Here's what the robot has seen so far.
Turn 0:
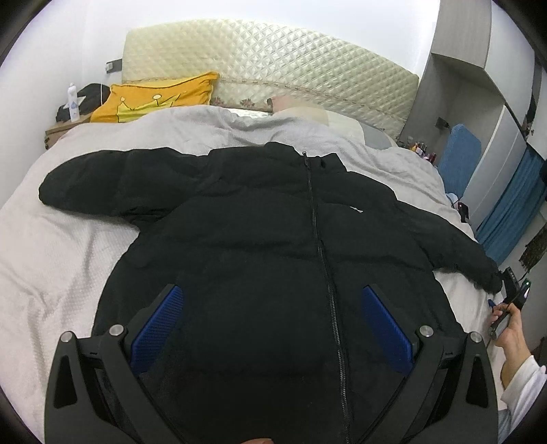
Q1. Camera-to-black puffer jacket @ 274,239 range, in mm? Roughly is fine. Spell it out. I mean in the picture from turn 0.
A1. three hundred twelve millimetres

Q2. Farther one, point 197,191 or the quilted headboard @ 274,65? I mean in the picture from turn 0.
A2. the quilted headboard @ 274,65

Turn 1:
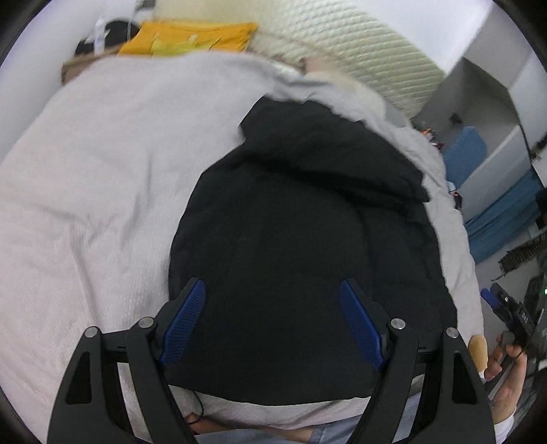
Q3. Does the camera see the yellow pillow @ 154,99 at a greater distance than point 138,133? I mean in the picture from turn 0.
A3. yes

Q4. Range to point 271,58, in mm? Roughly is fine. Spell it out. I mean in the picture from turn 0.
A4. seven hundred eighty-nine millimetres

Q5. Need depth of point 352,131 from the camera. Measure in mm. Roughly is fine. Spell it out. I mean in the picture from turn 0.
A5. seven hundred seventy-two millimetres

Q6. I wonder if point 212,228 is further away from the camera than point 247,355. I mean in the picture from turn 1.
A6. yes

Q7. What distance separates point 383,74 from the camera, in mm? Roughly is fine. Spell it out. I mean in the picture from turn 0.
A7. seven hundred ninety-four millimetres

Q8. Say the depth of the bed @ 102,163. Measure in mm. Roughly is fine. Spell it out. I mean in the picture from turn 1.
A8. two hundred seventy-nine millimetres

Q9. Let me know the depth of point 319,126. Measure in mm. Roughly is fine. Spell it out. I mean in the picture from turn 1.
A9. three hundred twenty-five millimetres

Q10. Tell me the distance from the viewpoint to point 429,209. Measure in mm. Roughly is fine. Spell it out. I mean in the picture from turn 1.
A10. five hundred sixty millimetres

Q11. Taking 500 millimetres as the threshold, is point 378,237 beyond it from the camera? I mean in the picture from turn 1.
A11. no

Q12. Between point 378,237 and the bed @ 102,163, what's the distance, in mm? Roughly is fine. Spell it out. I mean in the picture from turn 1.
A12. five hundred two millimetres

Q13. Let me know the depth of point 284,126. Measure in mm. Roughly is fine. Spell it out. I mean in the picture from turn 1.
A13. three hundred twenty-six millimetres

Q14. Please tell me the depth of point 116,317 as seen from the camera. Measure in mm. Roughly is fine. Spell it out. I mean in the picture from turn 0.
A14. one hundred seventy-seven millimetres

